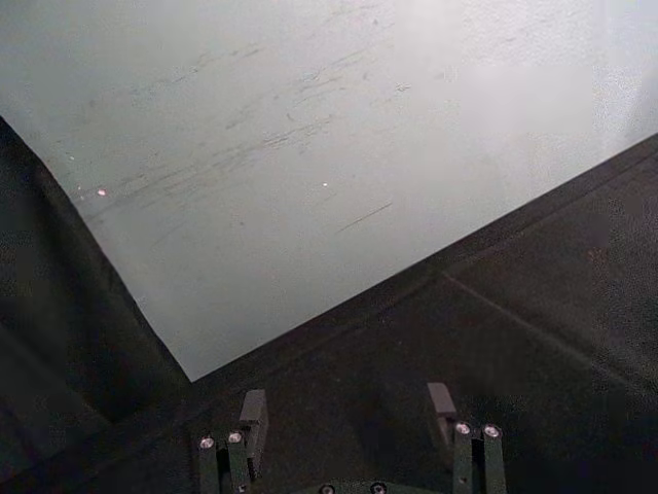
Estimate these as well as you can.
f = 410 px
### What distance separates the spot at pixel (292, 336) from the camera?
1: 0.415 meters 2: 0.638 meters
1: 0.415 meters

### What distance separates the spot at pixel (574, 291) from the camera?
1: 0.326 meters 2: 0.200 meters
1: 0.326 meters

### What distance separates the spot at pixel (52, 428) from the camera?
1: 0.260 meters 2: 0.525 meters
2: 0.525 meters

